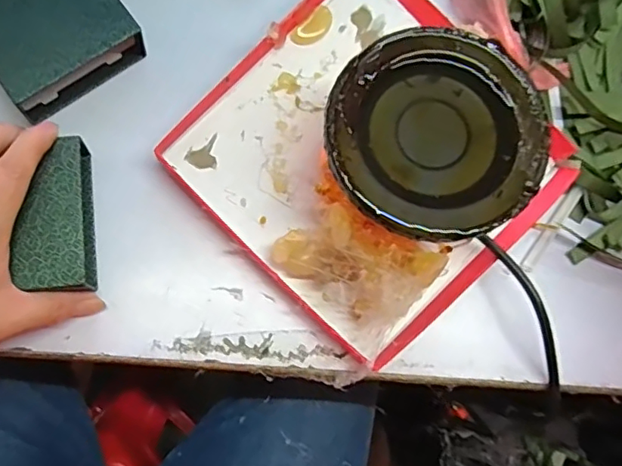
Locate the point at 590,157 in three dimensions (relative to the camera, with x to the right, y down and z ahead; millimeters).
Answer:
(180, -51, 408)

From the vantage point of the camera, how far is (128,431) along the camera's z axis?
599mm

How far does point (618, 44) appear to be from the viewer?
0.431 m

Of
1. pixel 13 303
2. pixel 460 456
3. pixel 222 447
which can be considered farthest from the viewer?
pixel 460 456

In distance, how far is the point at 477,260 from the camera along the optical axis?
37.9 centimetres

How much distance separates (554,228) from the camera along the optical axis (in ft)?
1.296

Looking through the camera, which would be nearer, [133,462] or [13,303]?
[13,303]

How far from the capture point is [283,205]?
36.5 centimetres

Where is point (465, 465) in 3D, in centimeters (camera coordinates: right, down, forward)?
(23.7, 37.3, 95.4)

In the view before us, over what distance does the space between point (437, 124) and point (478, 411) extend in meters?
0.280

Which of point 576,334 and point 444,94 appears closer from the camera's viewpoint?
point 444,94

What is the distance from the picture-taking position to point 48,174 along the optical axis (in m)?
0.306

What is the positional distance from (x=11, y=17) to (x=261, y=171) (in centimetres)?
18.8

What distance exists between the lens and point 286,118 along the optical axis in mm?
373

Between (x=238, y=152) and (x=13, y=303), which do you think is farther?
(x=238, y=152)

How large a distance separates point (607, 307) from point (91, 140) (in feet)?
1.158

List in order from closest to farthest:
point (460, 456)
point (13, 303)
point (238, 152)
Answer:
point (13, 303)
point (238, 152)
point (460, 456)

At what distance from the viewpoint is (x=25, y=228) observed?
29.6cm

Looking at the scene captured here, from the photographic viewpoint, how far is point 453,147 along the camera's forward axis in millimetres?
319

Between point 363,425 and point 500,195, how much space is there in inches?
12.36

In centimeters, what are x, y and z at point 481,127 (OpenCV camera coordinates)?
(8.8, -5.8, 32.2)

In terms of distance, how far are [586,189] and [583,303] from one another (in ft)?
0.249

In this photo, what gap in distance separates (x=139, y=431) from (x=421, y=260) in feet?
1.453
